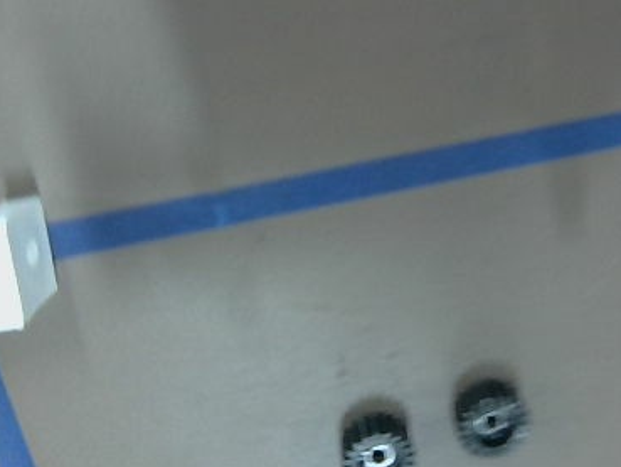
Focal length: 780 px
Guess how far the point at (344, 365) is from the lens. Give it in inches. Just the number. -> 10.4
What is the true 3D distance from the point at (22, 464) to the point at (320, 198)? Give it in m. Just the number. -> 0.134
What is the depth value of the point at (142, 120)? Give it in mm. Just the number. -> 236
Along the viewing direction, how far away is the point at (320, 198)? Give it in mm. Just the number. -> 245
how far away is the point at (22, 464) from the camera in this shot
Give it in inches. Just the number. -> 10.7
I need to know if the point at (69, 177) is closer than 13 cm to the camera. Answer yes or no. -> no
